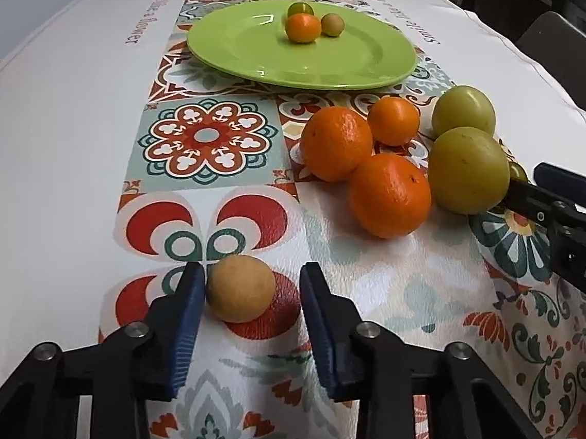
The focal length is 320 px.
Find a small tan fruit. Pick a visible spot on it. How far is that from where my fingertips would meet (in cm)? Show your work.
Where the fingertips would meet: pixel (251, 273), depth ≈ 13.1 cm
Small tan fruit: pixel (242, 283), depth ≈ 11.3 cm
Ahead = object depth - fingertip depth = 11.3 - 13.1 = -1.8 cm
Right of the fingertips ≈ -0.3 cm
Down from the fingertips ≈ -0.1 cm
Total distance = √(ahead² + right² + down²) = √((-1.8)² + (-0.3)² + (-0.1)²) = 1.8 cm
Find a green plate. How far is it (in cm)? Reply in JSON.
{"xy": [242, 38], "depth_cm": 29.0}
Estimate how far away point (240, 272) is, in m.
0.12
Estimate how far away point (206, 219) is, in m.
0.16
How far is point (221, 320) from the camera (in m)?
0.12
